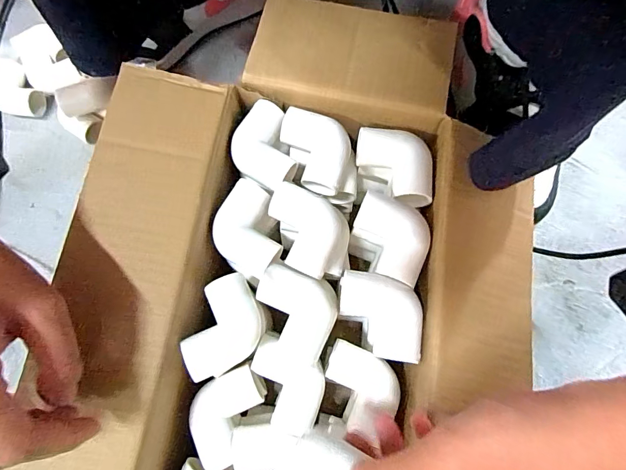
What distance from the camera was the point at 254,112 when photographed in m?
0.30

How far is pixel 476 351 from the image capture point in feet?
0.83

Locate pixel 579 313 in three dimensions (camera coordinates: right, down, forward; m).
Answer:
(0.249, 0.073, 0.386)

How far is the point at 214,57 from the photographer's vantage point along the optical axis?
17.83 inches

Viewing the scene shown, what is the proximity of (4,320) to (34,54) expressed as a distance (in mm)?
387

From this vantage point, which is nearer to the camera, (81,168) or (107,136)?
(107,136)

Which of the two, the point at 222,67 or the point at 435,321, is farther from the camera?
the point at 222,67

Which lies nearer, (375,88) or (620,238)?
(375,88)

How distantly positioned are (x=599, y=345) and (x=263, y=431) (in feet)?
1.03

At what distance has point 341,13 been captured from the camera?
30.8 centimetres

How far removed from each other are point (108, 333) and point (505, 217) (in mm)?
277

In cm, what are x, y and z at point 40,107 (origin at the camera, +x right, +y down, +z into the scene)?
(-29.9, -14.0, 41.8)

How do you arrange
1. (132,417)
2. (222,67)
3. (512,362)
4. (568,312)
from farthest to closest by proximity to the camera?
(222,67) → (568,312) → (512,362) → (132,417)

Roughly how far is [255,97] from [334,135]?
0.225ft

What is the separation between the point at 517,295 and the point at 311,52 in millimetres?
226

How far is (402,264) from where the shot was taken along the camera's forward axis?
0.28m

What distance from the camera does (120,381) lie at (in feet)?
0.76

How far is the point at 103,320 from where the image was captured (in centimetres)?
23.7

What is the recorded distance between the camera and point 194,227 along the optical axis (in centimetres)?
26.2

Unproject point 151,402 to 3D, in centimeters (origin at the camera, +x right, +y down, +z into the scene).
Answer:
(-9.8, 10.1, 23.3)

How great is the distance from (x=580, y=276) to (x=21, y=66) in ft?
2.04

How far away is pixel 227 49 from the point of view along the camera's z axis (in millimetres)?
454

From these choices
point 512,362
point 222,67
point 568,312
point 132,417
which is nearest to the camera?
point 132,417
